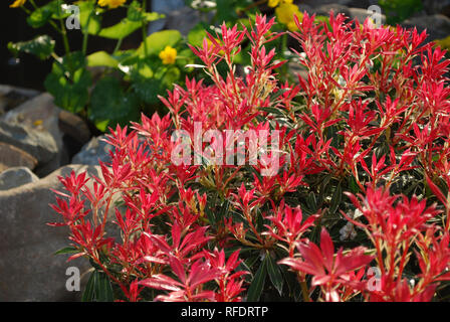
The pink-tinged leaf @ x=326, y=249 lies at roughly 68.7cm from the camera.
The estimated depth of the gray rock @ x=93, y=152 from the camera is 146.3cm.
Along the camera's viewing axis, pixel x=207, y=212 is 80.0cm out.
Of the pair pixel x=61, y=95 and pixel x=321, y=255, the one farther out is pixel x=61, y=95.
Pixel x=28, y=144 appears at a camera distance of 145.7cm.
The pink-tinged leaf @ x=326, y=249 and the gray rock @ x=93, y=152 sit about 87.2cm from each other.
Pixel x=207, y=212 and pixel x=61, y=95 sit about 86.5cm from each other.
